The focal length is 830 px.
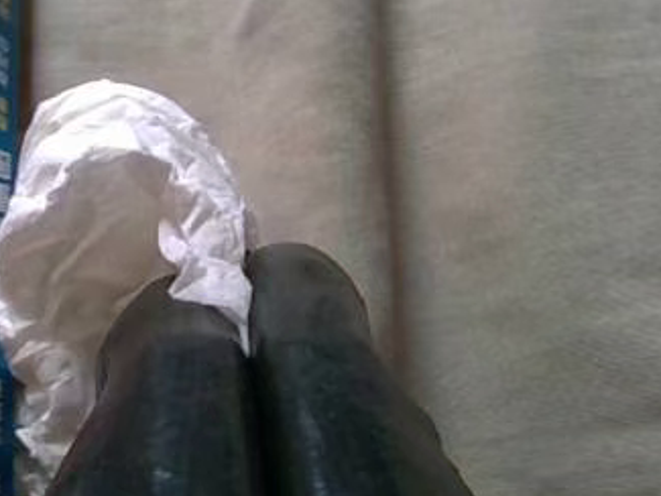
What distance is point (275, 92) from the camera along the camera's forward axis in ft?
0.404

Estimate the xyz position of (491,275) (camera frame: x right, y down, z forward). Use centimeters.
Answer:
(2.2, 0.4, 11.8)

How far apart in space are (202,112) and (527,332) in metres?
0.056

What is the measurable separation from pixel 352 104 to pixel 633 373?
5.4 cm

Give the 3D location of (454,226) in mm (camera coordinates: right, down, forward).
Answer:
(17, -3, 120)

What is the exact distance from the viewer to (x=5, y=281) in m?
0.102

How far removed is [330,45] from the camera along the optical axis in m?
0.128

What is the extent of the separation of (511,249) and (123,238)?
5.5cm

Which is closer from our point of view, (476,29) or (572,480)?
(572,480)

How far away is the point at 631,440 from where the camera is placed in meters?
0.111

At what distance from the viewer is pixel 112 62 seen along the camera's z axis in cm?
12.6

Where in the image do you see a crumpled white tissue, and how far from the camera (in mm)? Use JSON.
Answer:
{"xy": [102, 210], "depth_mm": 101}

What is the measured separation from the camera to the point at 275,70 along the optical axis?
0.411 ft

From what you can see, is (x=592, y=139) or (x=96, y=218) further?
(x=592, y=139)

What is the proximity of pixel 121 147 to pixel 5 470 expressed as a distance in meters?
0.043

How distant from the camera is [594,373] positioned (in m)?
0.113

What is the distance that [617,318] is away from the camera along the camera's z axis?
11.6cm
